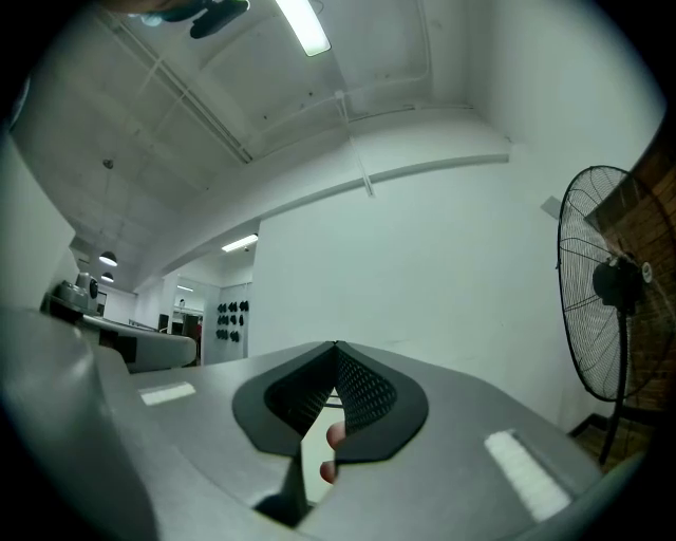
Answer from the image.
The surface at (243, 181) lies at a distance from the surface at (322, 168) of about 1.2 meters.
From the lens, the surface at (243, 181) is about 1.7 meters away.
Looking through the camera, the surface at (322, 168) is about 1.3 meters away.
